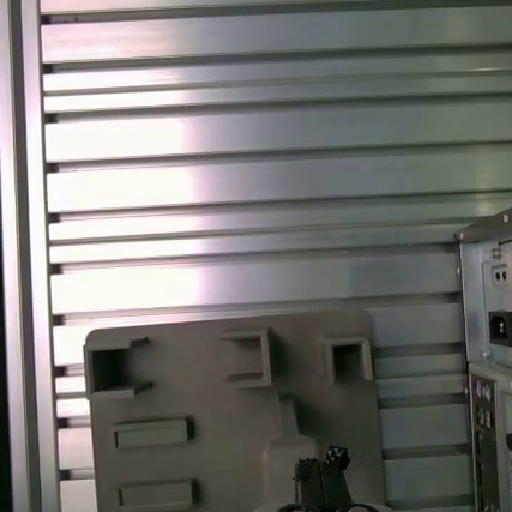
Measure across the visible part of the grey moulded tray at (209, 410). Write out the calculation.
Physical size: about 21.7 cm
Opposite edges: (93, 442), (377, 418)
Apparent size = sqrt((377 - 93)^2 + (442 - 418)^2) = 285 px
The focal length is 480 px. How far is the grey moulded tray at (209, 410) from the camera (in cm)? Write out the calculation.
Distance = focal length * physical size / apparent size = 480 * 21.7 / 285 = 36.5 cm
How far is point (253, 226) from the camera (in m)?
0.373
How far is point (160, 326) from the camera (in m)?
0.363
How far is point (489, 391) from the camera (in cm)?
32.9
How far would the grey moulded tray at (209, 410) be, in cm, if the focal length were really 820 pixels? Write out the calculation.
Distance = focal length * physical size / apparent size = 820 * 21.7 / 285 = 62.4 cm
